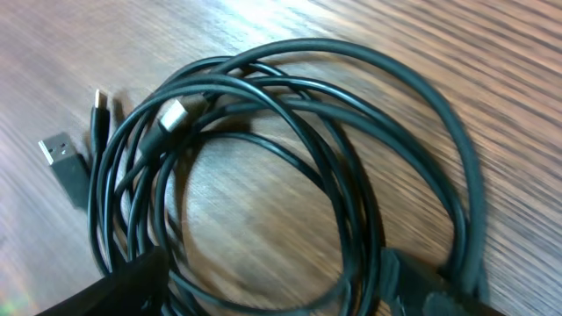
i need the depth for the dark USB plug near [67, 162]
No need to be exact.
14 centimeters
